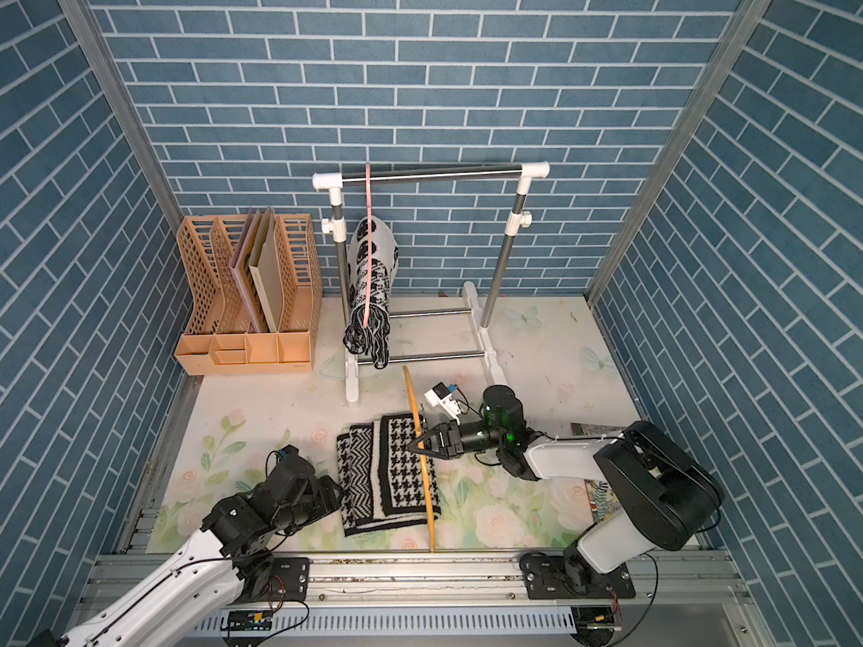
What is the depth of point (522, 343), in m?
1.14
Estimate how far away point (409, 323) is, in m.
1.16
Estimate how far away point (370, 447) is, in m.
0.88
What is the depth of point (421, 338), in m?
1.13
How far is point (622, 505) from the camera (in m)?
0.49
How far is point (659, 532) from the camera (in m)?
0.46
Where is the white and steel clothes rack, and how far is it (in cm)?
(489, 353), 105.2 cm
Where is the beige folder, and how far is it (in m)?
(266, 274), 0.896 m
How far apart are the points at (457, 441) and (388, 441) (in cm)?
19.7
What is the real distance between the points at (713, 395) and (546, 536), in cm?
44.9
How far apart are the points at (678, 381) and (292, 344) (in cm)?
92.5
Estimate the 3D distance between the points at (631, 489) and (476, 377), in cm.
59.0
